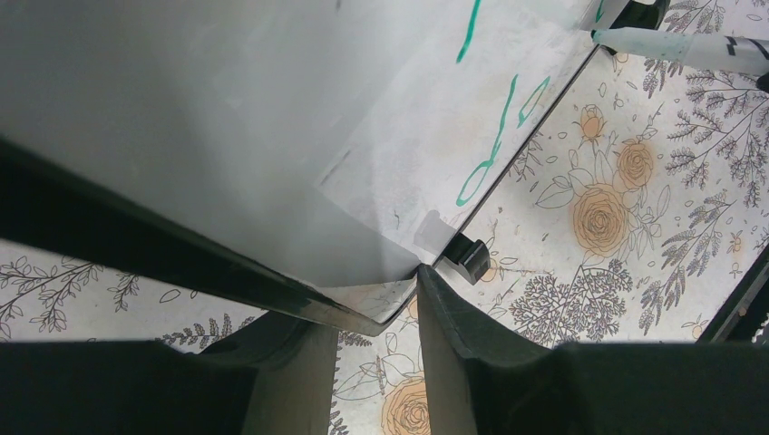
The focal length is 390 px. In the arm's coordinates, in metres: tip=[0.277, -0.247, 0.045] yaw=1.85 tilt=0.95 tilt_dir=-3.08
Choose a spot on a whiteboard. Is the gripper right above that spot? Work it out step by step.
Whiteboard: pixel (292, 121)
Spot straight below the gripper: (380, 270)
Gap right in the image ≈ -0.038 m
Gap up in the image ≈ 0.026 m
Image right, in the arm's axes = (cos(yaw), sin(yaw)) = (cos(1.85), sin(1.85)) = (-0.276, 0.961)
Image up, in the arm's axes = (-sin(yaw), cos(yaw)) = (-0.961, -0.276)
Move = gap right * image right + gap up * image up = -0.038 * (-0.276, 0.961) + 0.026 * (-0.961, -0.276) = (-0.014, -0.044) m
Target = tip + move = (0.277, -0.247) + (-0.014, -0.044) = (0.263, -0.291) m
Length of the move = sqrt((-0.014)^2 + (-0.044)^2) = 0.046 m
Lined up (within 0.02 m)? 0.046 >= 0.02, so no
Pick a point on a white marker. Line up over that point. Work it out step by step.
White marker: pixel (705, 52)
Spot straight below the gripper: (380, 270)
Gap right in the image ≈ 0.090 m
Gap up in the image ≈ 0.070 m
Image right, in the arm's axes = (cos(yaw), sin(yaw)) = (cos(1.85), sin(1.85)) = (-0.276, 0.961)
Image up, in the arm's axes = (-sin(yaw), cos(yaw)) = (-0.961, -0.276)
Move = gap right * image right + gap up * image up = 0.090 * (-0.276, 0.961) + 0.070 * (-0.961, -0.276) = (-0.092, 0.067) m
Target = tip + move = (0.277, -0.247) + (-0.092, 0.067) = (0.185, -0.180) m
Length of the move = sqrt((-0.092)^2 + 0.067^2) = 0.114 m
Already lined up (within 0.02 m)? 0.114 >= 0.02, so no
